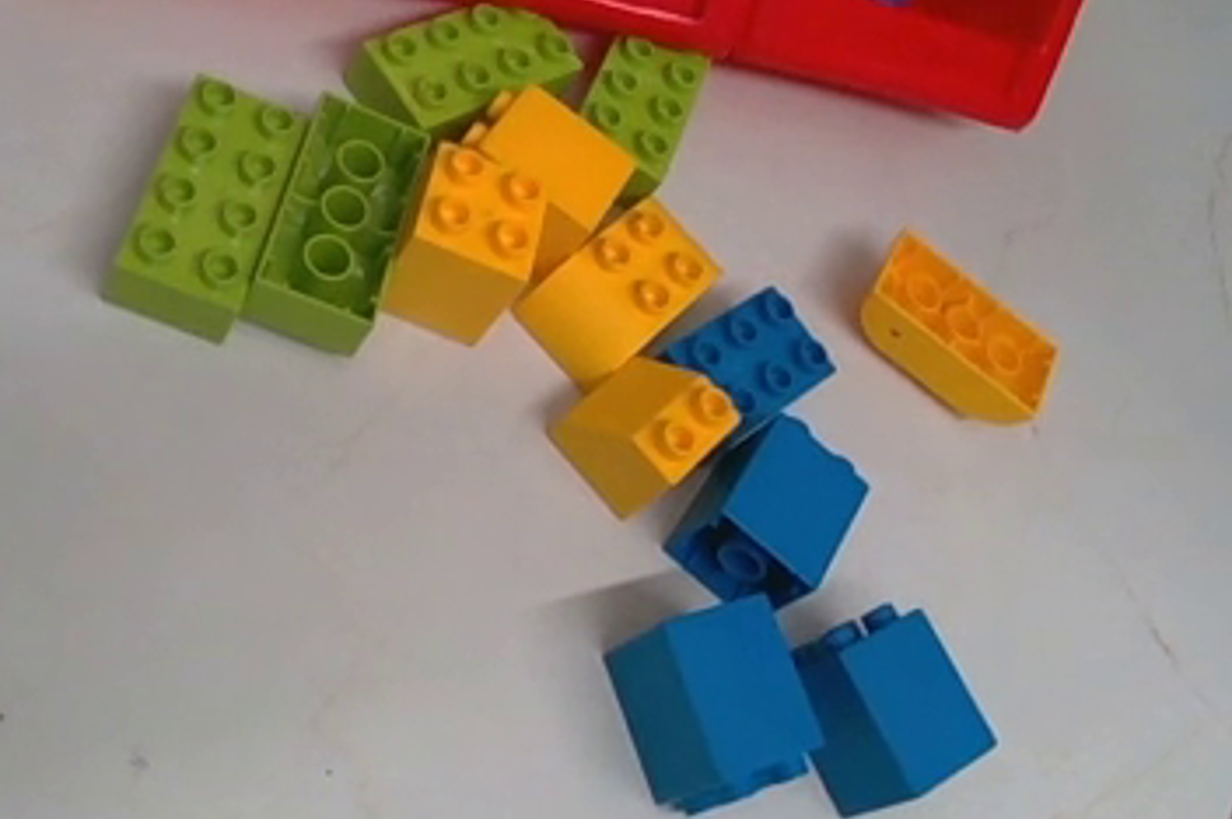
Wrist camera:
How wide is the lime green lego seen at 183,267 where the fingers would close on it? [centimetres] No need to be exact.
3 cm
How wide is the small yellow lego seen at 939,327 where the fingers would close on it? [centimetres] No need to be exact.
3 cm
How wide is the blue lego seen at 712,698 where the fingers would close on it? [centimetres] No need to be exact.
4 cm
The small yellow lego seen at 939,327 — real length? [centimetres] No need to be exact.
6 cm
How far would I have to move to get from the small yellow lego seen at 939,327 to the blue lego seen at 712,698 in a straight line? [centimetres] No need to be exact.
16 cm
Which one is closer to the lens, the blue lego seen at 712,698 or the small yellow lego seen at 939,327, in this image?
the blue lego
